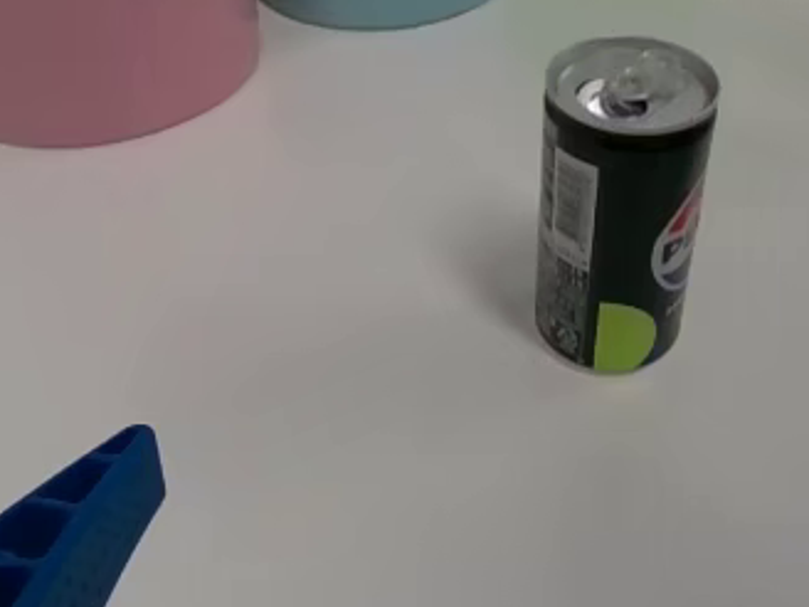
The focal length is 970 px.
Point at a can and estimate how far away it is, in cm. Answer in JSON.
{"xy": [622, 144], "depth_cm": 27.4}
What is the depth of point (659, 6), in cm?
54.8
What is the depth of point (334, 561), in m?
0.274
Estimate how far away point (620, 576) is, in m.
0.272
